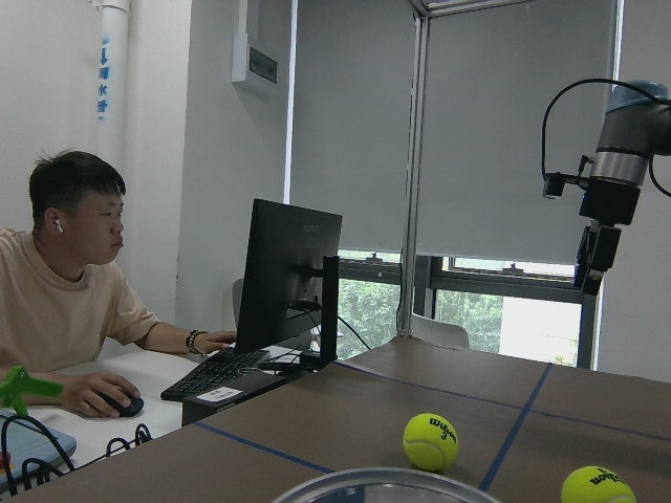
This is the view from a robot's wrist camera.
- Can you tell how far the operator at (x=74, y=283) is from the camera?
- 46.8 in.
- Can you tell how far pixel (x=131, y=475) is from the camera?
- 21.6 in.
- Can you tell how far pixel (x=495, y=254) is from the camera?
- 97.9 in.
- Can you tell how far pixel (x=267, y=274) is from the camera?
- 40.3 in.
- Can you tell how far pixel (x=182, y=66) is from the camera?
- 87.1 in.
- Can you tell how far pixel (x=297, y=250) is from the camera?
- 45.3 in.
